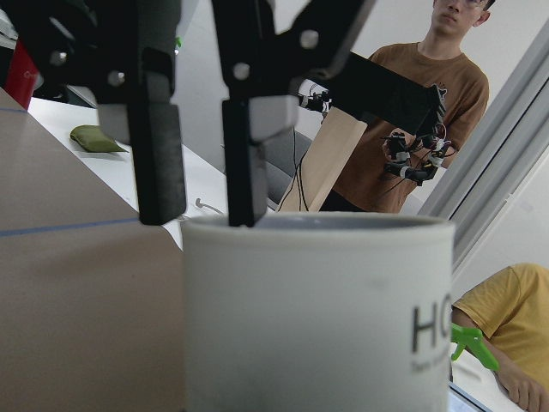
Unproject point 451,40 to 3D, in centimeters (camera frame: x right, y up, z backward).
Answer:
(66.9, 62.3, -150.6)

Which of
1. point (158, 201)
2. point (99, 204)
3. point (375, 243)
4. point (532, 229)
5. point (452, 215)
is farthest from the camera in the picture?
point (532, 229)

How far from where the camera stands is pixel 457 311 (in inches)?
49.86

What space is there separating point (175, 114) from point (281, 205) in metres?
1.09

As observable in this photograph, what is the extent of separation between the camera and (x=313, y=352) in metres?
0.11

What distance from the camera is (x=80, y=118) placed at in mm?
1243

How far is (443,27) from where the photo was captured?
1490 millimetres

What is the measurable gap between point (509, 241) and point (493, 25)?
1.12 m

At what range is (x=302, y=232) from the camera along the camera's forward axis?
11.3 centimetres

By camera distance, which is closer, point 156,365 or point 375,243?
point 375,243

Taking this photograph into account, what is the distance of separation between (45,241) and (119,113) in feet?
1.50

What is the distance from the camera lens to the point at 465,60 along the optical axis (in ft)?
4.91

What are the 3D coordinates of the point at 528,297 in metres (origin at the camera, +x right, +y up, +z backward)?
(0.759, -0.278, -1.186)

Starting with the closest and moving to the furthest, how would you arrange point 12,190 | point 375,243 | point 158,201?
1. point 375,243
2. point 158,201
3. point 12,190

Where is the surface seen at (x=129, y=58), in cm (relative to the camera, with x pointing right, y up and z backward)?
(-4.3, 4.3, -11.7)

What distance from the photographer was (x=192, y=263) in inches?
5.04

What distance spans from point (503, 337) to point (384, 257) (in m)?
1.30

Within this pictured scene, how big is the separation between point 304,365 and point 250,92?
8.4 cm

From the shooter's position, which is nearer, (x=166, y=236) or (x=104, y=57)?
(x=104, y=57)

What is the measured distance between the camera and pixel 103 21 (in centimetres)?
11.6

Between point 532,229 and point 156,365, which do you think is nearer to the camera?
point 156,365

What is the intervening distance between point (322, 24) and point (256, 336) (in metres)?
0.09

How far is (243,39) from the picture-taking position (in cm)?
12.2
